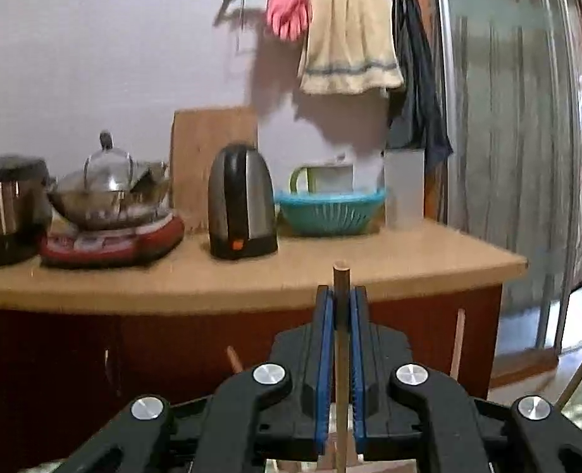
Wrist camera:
[request] Quick one: depth of the point at <505, 46>?
[reply] Approx. 1401 millimetres.
[request] Quick one: depth of the point at <367, 427>?
[reply] Approx. 67 millimetres.
[request] Quick one: depth of the point at <581, 220>?
[reply] Approx. 1592 millimetres.
[request] Quick one: depth of the point at <131, 227>?
[reply] Approx. 826 millimetres.
[request] Quick one: depth of the point at <352, 54>?
[reply] Approx. 1035 millimetres.
[request] Quick one: depth of the point at <124, 39>?
[reply] Approx. 1057 millimetres.
[request] Distance between the point at <124, 39> and the point at <352, 54> please
[reply] Approx. 731 millimetres.
